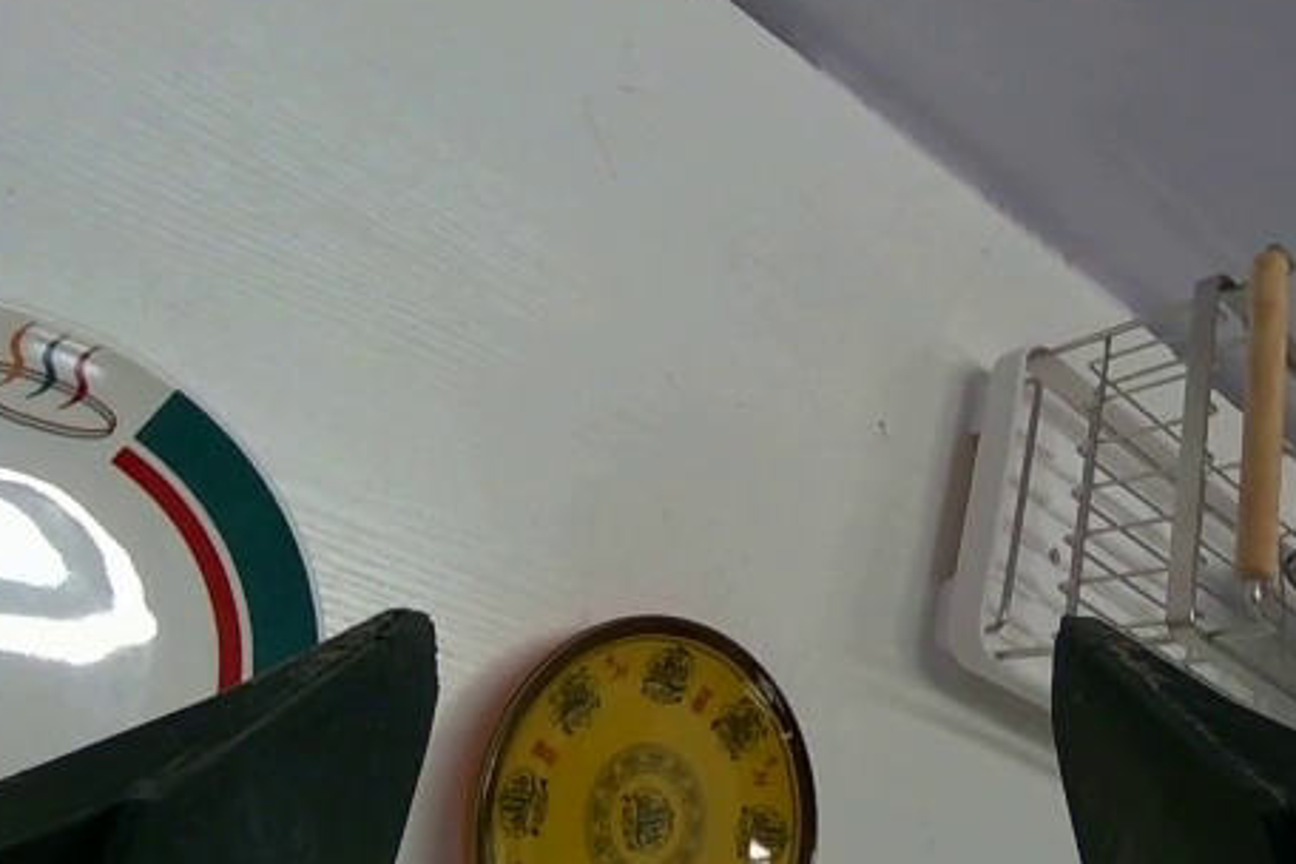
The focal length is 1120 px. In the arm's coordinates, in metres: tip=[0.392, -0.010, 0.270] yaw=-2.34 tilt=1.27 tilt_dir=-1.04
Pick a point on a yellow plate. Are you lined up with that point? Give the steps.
Yellow plate: at (643, 822)
Spot straight below the gripper: (209, 748)
Error right in the image: about 0.148 m
Error up in the image: about -0.019 m
Image right, in the arm's axes = (cos(yaw), sin(yaw)) = (cos(-2.34), sin(-2.34)) = (-0.696, -0.718)
Image up, in the arm's axes = (-sin(yaw), cos(yaw)) = (0.718, -0.696)
Move = error right * image right + error up * image up = 0.148 * (-0.696, -0.718) + (-0.019) * (0.718, -0.696) = (-0.117, -0.093) m
Target = tip + move = (0.392, -0.010) + (-0.117, -0.093) = (0.275, -0.103) m
Distance to move = sqrt((-0.117)^2 + (-0.093)^2) = 0.149 m
Lined up (within 0.02 m)? 0.149 >= 0.02, so no
